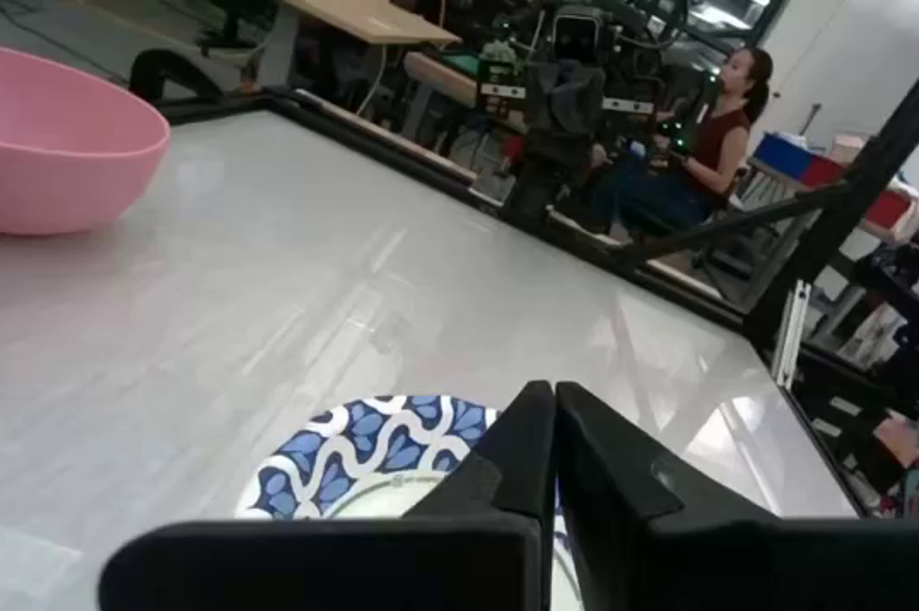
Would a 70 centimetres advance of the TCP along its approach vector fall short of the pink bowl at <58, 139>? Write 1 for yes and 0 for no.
0
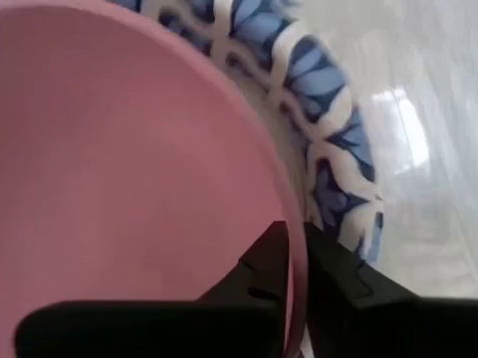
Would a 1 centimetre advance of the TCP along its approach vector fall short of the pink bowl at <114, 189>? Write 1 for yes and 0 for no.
1
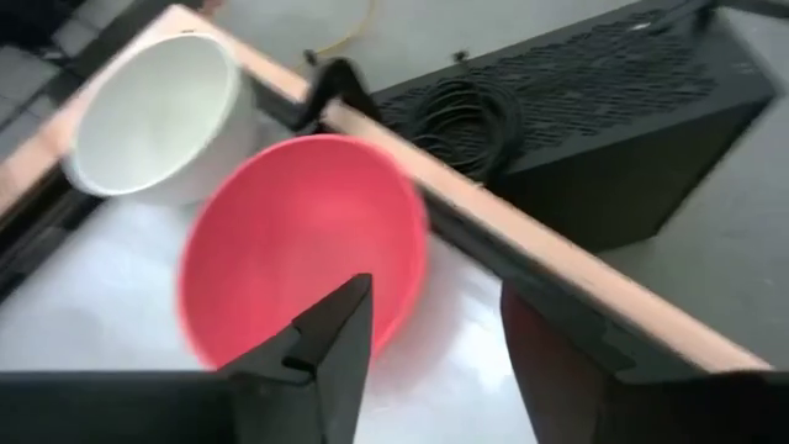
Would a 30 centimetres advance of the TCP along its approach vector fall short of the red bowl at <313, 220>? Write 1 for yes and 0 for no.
0
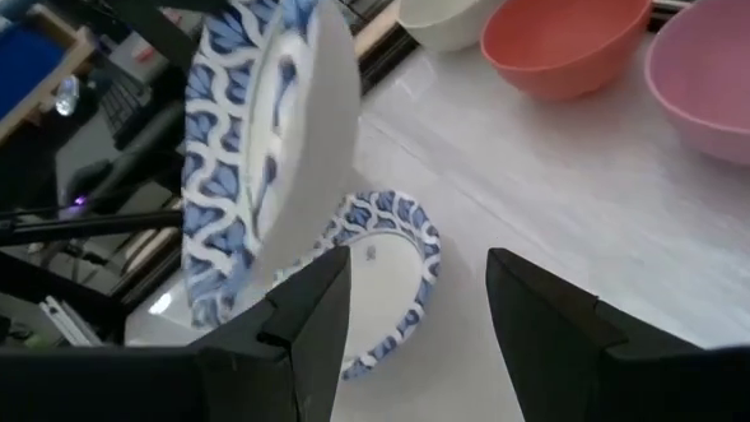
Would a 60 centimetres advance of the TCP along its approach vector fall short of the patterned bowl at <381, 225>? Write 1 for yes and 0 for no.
0
